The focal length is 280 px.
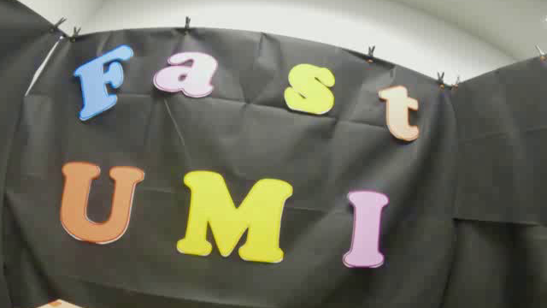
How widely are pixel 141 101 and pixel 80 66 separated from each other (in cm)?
45.6

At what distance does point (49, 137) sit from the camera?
0.848 m

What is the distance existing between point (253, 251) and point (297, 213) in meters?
0.205

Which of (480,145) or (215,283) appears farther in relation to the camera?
(480,145)

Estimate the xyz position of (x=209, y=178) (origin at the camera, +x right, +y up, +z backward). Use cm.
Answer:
(-21.2, -8.8, -89.1)

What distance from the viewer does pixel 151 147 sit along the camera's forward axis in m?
0.899

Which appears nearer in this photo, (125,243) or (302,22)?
(125,243)

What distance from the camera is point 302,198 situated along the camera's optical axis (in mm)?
912

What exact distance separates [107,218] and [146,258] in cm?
21.2

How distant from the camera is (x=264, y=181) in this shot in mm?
911

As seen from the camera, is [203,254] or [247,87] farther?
[247,87]

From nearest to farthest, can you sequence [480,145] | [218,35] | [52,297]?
[52,297]
[480,145]
[218,35]

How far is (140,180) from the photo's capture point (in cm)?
85.4

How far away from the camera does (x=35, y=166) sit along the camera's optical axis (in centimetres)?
79.9

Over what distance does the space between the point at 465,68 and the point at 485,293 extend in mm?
1328

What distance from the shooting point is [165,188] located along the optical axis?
859mm

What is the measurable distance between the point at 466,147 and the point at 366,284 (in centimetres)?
78.8

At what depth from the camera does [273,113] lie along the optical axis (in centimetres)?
99.2

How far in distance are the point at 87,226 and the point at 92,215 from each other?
2.03 inches

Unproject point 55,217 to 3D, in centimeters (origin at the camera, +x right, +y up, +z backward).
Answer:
(-79.9, -20.6, -75.5)

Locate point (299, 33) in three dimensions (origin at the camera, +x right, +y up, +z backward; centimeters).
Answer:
(11.9, 63.8, -113.3)

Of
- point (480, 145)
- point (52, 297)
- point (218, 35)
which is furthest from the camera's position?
point (218, 35)

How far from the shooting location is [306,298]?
793 mm
